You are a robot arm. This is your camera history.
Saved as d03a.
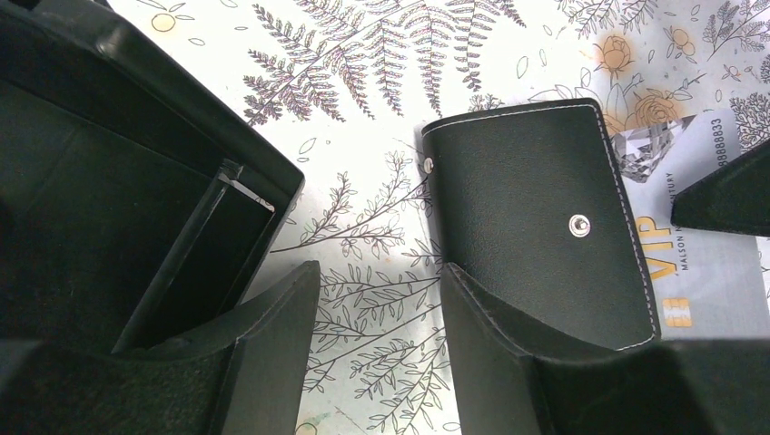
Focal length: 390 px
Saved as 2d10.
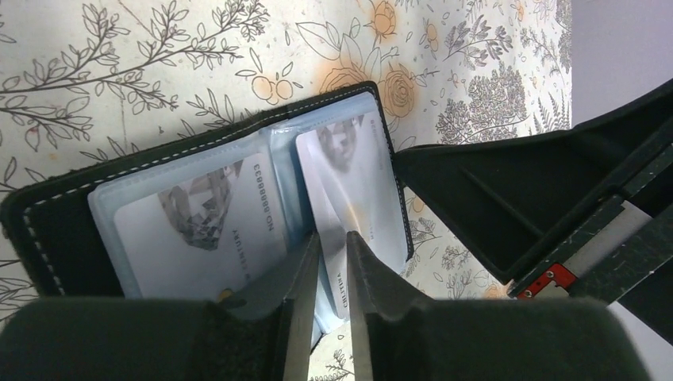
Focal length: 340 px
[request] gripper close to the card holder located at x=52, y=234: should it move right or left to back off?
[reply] right
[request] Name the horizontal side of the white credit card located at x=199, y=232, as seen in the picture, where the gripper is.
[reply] right
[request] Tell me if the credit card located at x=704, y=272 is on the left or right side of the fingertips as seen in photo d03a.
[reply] right
